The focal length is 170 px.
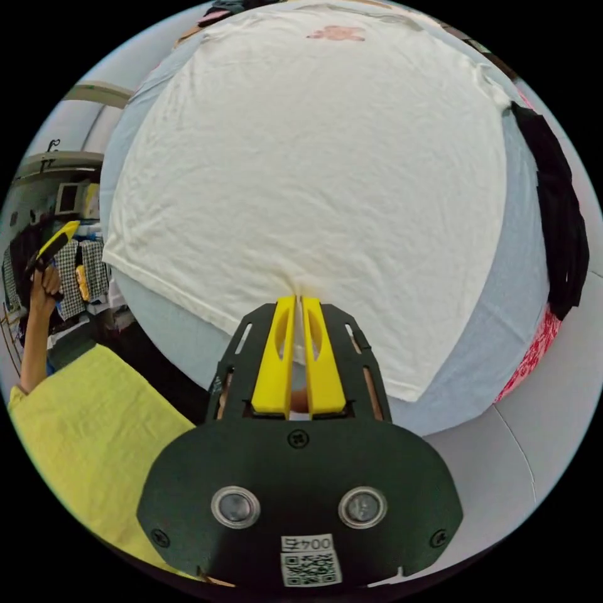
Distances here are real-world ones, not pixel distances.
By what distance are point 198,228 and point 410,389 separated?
46.0cm

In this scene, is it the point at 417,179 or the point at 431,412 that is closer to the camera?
the point at 417,179

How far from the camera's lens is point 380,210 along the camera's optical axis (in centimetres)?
19.2

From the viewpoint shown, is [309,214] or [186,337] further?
[186,337]

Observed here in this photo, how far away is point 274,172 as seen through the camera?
0.191 metres

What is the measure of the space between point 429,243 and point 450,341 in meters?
0.177

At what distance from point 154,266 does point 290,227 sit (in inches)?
10.85

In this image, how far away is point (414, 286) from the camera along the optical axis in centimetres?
22.0

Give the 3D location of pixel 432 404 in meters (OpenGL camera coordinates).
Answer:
(0.294, -0.221, -0.290)

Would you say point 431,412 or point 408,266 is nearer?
point 408,266

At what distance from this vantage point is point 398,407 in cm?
30.1

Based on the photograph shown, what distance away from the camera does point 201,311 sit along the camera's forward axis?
10.88 inches

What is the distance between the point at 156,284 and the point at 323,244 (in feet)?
1.058

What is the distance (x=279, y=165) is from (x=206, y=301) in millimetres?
236

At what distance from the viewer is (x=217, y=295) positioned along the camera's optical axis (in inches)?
10.33

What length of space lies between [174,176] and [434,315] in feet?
1.600

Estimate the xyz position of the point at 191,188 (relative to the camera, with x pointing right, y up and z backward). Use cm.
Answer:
(-17.4, 18.6, -20.6)

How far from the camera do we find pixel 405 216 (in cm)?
18.9

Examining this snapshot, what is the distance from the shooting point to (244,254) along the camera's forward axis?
235mm

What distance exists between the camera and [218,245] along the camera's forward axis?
235mm

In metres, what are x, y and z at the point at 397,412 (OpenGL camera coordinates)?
(0.207, -0.231, -0.306)
